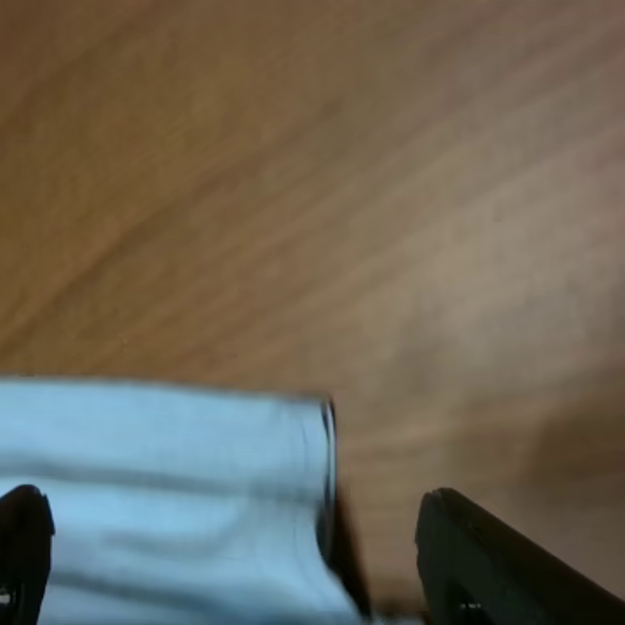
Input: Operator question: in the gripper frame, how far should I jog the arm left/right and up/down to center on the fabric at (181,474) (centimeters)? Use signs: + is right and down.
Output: -2.4, 10.0
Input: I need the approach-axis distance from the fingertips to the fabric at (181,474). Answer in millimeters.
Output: 127
